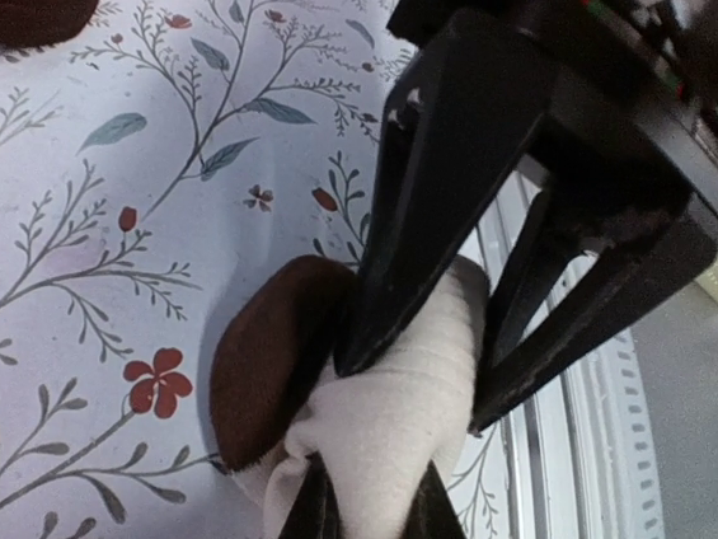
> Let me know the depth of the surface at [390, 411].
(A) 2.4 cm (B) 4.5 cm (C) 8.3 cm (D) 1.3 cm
C
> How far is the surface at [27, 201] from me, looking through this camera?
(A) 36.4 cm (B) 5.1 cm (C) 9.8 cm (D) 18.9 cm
C
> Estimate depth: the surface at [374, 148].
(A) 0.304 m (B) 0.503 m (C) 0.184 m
C
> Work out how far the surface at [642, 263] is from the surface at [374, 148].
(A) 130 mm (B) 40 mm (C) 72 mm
A
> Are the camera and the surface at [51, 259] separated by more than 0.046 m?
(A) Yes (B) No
A
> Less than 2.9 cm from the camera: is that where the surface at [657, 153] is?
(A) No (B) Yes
A
